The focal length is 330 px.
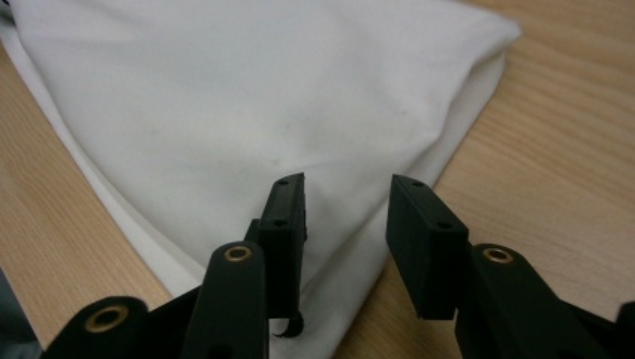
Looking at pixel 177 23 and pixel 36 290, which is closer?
pixel 36 290

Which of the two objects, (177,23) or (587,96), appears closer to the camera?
(587,96)

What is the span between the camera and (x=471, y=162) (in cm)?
13.2

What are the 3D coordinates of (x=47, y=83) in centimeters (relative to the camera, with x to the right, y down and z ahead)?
(-16.1, -5.7, 19.2)

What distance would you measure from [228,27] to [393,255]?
0.166 meters

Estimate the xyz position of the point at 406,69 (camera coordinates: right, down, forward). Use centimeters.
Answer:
(4.3, -5.2, 15.4)

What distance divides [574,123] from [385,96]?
0.255 feet

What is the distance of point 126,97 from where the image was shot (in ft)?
0.572

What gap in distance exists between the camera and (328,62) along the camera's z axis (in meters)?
0.163

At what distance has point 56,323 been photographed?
4.98 inches

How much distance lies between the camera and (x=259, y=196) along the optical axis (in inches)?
4.88

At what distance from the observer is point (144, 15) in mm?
209

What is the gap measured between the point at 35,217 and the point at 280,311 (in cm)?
15.0

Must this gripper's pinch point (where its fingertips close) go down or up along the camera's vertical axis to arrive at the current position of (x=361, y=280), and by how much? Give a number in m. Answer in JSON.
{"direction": "down", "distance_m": 0.026}

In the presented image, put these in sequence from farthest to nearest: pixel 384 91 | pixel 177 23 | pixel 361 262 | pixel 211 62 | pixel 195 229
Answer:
pixel 177 23 → pixel 211 62 → pixel 384 91 → pixel 195 229 → pixel 361 262

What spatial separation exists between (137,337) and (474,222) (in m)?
0.111

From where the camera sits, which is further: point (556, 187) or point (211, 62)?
point (211, 62)

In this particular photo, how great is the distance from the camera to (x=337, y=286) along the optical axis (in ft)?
0.316

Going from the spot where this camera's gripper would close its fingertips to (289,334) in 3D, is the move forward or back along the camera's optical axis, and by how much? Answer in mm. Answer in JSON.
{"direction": "back", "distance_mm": 21}

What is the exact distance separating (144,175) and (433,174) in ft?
0.417

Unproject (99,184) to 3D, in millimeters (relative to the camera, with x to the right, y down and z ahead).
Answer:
(-106, 3, 157)

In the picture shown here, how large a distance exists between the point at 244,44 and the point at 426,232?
0.157m

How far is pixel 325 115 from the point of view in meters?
0.149

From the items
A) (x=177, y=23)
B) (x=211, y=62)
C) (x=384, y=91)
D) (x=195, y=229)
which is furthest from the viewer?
(x=177, y=23)

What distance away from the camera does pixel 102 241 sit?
0.142 metres

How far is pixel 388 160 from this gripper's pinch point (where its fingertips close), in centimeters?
2.3

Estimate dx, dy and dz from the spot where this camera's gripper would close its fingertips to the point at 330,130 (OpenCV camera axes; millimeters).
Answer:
(-3, -28, 33)
